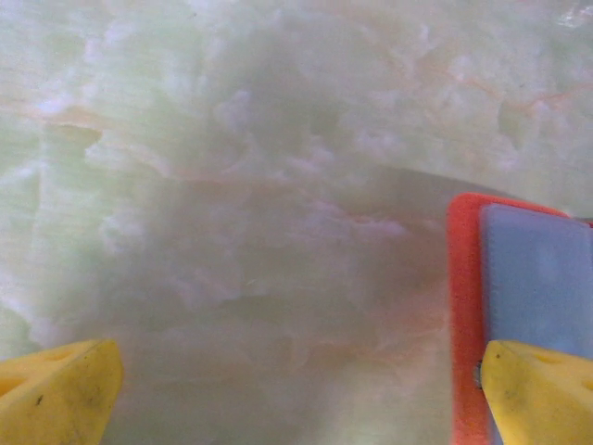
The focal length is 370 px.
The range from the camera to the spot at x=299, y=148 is 12.4cm.
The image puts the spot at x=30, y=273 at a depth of 10.0cm.
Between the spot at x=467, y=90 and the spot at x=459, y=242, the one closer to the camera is the spot at x=459, y=242.
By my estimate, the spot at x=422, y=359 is 12.2cm from the camera.
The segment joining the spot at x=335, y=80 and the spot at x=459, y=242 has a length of 7.1cm.
